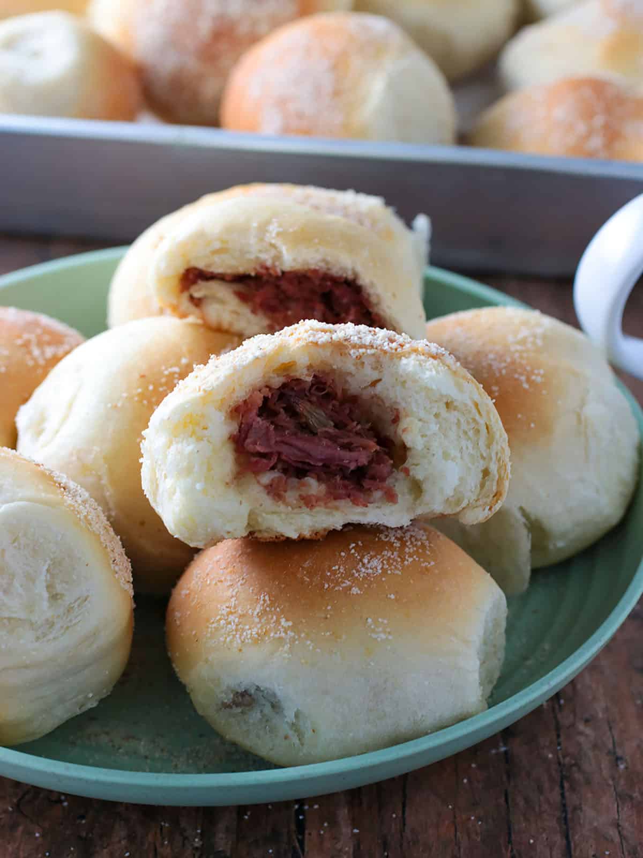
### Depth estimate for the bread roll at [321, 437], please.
29.0 cm

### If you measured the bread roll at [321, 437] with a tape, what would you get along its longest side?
7.3 cm

